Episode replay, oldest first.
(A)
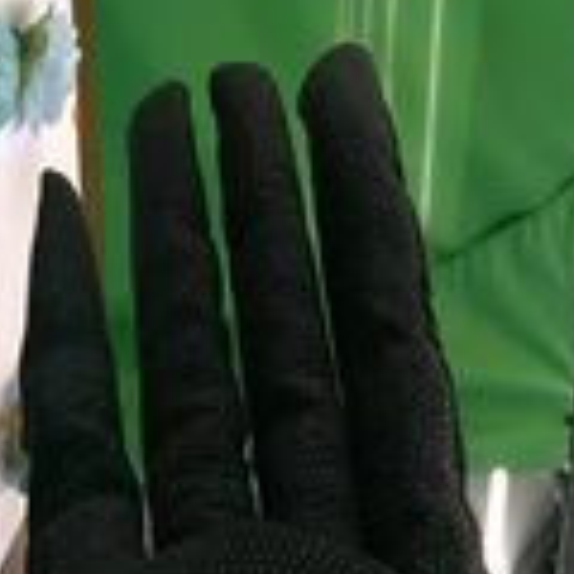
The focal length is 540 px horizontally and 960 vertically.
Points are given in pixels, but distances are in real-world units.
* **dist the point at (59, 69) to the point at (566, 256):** 1.66 metres.
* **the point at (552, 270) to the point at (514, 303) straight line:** 0.13 metres.
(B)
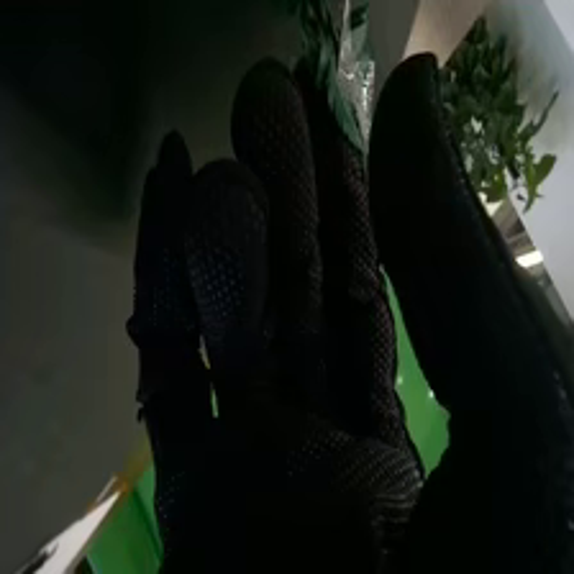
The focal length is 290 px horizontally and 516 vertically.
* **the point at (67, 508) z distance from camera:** 0.28 metres.
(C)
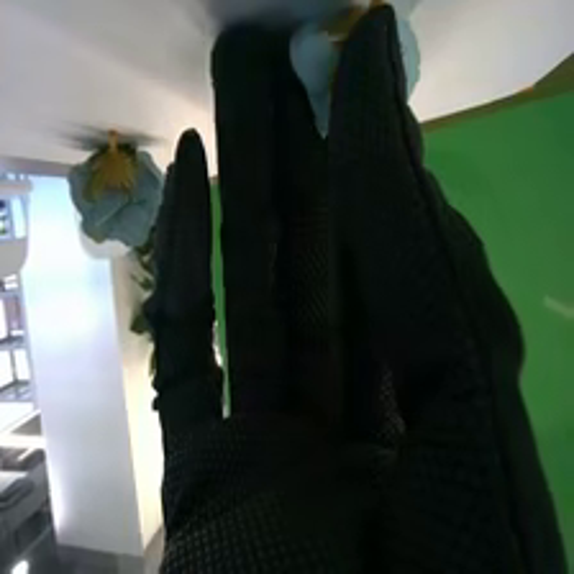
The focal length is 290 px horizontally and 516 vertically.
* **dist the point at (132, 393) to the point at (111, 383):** 0.18 metres.
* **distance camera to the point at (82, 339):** 2.58 metres.
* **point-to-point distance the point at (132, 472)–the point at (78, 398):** 0.63 metres.
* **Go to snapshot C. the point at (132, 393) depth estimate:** 2.66 metres.
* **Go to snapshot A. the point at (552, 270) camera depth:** 1.68 metres.
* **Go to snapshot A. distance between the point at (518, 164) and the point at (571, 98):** 0.17 metres.
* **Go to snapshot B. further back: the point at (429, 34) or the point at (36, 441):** The point at (429, 34).
